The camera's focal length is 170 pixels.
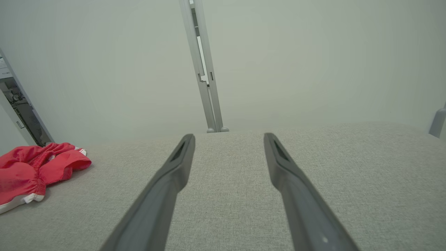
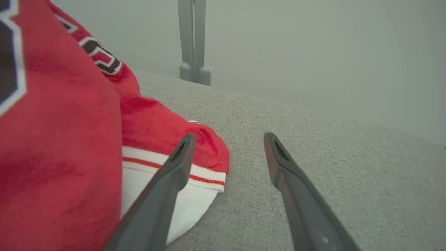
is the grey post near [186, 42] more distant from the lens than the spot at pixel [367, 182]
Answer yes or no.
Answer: Yes.
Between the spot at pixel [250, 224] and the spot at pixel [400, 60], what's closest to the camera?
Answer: The spot at pixel [250, 224].
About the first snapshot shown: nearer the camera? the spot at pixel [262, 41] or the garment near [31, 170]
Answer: The garment near [31, 170].
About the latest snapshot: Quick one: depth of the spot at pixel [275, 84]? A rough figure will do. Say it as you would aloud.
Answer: Fifty-six centimetres.
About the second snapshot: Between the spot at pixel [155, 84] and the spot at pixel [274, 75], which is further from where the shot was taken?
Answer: The spot at pixel [274, 75].
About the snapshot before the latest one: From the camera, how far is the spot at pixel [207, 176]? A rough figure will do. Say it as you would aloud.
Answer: Thirty-two centimetres.
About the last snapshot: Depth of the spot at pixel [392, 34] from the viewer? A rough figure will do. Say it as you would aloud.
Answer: Forty-one centimetres.
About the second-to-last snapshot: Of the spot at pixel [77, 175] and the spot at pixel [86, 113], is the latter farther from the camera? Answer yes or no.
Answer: Yes.
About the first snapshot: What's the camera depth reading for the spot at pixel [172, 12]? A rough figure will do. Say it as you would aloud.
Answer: Sixty-five centimetres.
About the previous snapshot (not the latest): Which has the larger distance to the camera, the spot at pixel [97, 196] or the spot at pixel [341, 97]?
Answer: The spot at pixel [341, 97].
